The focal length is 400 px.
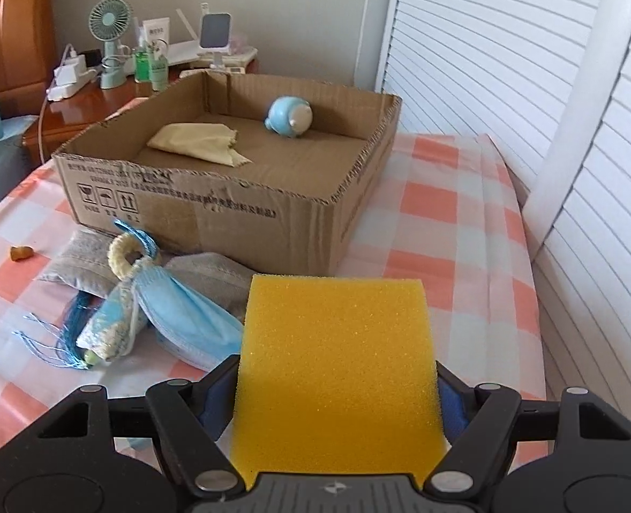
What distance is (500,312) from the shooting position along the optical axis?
27.4 cm

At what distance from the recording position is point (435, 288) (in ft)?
0.948

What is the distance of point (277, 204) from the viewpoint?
0.775 ft

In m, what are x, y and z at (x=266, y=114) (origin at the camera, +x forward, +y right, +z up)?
(0.461, -0.060, 0.172)

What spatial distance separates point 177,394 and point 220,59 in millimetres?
842

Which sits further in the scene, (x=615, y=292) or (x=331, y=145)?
(x=331, y=145)

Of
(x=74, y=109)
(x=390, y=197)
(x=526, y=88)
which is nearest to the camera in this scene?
(x=390, y=197)

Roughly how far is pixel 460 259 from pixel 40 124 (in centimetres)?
74.4

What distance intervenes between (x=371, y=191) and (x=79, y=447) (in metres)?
0.332

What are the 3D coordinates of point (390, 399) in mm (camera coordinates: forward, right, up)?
(117, 23, -44)

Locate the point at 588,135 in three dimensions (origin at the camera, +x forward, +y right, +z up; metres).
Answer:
(0.287, 0.245, 0.113)

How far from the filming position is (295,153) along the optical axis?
1.327 ft

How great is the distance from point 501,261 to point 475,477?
11.53 inches

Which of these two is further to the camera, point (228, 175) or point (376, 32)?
point (376, 32)

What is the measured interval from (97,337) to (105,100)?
67.1 centimetres

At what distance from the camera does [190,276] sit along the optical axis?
256mm

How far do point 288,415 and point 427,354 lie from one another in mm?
49

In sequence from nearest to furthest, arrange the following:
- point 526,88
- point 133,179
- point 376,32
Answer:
point 133,179
point 526,88
point 376,32

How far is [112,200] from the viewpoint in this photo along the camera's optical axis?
0.931 feet

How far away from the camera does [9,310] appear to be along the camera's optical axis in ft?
0.817

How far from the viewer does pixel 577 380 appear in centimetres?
31.0

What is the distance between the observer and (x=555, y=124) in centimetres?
37.7

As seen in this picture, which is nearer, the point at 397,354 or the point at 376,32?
the point at 397,354
